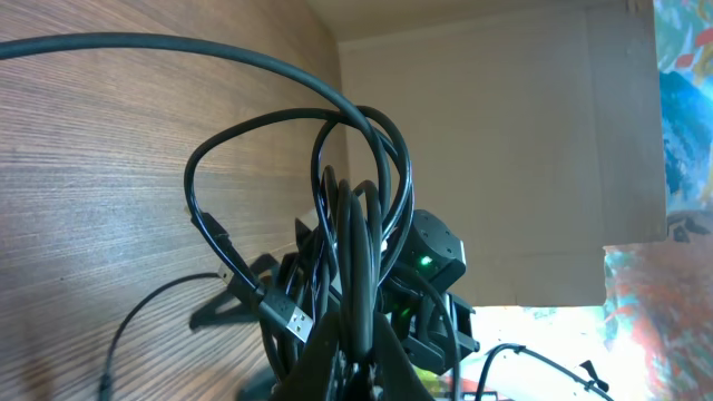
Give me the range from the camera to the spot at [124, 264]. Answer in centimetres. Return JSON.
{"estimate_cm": 30.9}
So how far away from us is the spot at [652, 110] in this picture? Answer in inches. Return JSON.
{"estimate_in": 34.3}
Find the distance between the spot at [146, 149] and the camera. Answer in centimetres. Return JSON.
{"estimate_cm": 34.2}
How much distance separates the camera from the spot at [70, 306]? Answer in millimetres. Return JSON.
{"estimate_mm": 263}
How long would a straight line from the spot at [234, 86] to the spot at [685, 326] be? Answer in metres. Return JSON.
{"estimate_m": 2.933}
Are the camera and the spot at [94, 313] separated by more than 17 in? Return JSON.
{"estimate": false}
